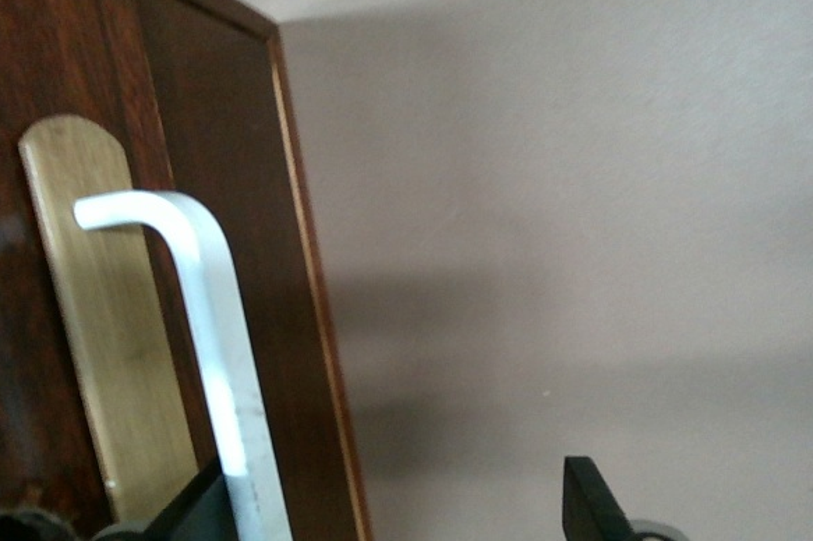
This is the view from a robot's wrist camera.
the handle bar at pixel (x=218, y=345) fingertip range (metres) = 0.075
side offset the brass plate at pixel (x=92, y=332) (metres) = left 0.074
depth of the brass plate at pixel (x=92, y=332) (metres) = 0.130
